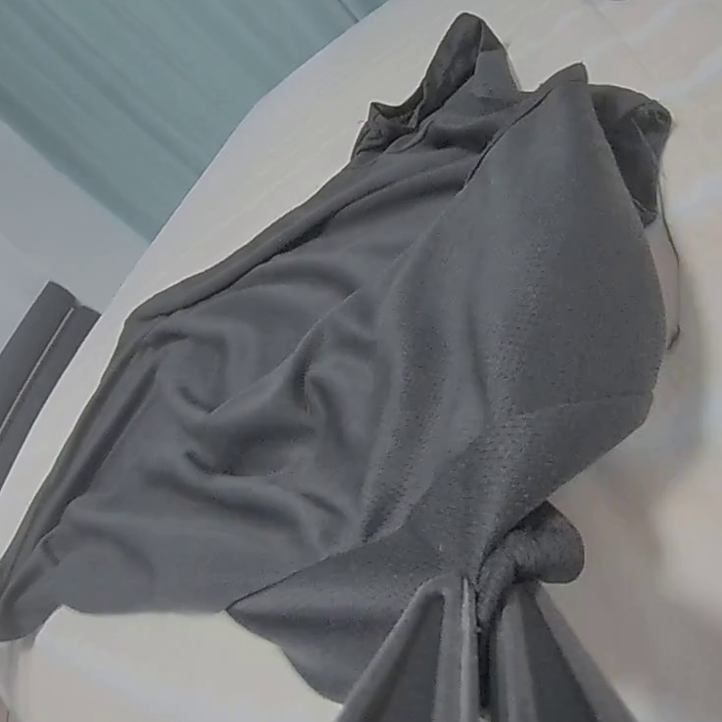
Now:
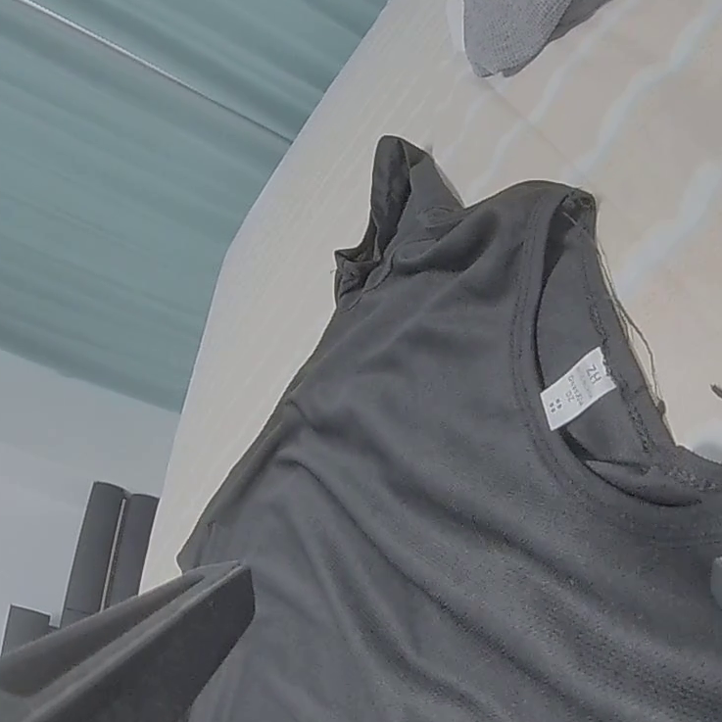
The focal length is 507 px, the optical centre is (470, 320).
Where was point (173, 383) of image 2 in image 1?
[157, 212]
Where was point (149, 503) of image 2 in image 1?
[91, 317]
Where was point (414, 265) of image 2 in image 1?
[451, 135]
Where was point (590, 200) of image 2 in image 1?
[667, 119]
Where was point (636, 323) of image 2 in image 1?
[679, 249]
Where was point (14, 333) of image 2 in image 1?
[24, 111]
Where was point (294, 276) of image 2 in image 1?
[317, 132]
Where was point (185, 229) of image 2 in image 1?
[227, 68]
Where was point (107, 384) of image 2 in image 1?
[96, 193]
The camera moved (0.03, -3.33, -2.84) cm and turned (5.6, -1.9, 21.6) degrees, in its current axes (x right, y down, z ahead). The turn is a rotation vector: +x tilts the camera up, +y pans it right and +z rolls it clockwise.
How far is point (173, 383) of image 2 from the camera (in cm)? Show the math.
Same point in image 1: (157, 212)
Lens distortion: too large to triangulate
Depth by eye ≈ 226.4 cm
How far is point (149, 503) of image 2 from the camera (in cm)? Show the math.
Same point in image 1: (91, 317)
Lens distortion: too large to triangulate
Depth by eye ≈ 204.1 cm
